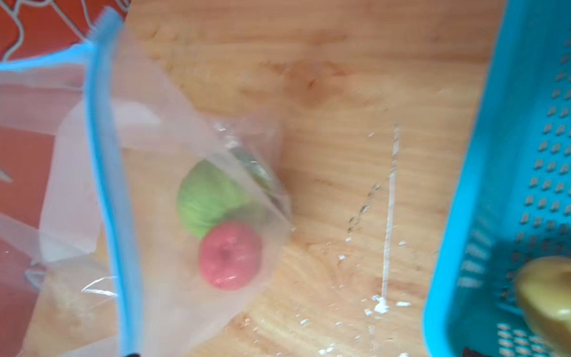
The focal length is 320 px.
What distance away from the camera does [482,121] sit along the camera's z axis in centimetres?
20.1

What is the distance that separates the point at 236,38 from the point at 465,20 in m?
0.302

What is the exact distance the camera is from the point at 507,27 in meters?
0.205

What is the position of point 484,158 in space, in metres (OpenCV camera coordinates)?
(0.125, -0.012, 0.196)

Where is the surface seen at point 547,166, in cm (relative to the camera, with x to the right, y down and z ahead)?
(22.3, -1.0, 26.2)

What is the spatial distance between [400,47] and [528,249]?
0.226 metres

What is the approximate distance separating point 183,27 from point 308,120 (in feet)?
0.979

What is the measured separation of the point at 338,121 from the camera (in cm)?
37.1

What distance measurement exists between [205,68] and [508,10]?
0.399m

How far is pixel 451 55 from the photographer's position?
324 mm

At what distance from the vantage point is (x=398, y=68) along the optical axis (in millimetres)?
349

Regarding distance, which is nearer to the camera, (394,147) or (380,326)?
(380,326)

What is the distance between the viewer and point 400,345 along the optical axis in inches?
11.52

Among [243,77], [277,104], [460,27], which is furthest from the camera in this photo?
[243,77]

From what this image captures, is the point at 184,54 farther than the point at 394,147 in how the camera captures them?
Yes

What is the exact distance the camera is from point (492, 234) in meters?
0.257

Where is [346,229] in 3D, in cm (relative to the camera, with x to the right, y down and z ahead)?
(6.5, 5.1, 34.1)

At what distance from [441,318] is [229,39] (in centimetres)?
43.7

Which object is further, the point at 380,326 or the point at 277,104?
the point at 277,104

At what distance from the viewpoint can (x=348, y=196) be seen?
0.347 metres

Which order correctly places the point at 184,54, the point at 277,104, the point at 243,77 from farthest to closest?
the point at 184,54 > the point at 243,77 > the point at 277,104

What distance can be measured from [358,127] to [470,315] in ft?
0.664

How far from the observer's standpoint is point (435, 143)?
31.4 cm
